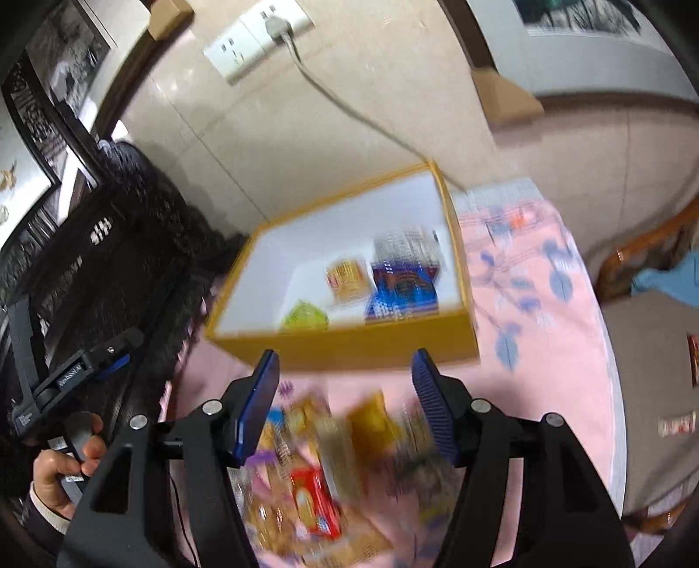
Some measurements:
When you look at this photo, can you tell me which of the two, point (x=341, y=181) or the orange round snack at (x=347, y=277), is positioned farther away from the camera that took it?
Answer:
Point (x=341, y=181), by depth.
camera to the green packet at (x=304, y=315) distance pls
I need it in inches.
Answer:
Roughly 16 in.
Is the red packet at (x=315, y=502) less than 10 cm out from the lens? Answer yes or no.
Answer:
no
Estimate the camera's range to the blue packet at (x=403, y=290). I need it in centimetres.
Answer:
Roughly 32 cm from the viewpoint.
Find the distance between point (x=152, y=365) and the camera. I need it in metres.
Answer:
Its depth is about 0.42 m.
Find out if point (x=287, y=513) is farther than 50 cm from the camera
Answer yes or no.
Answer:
no
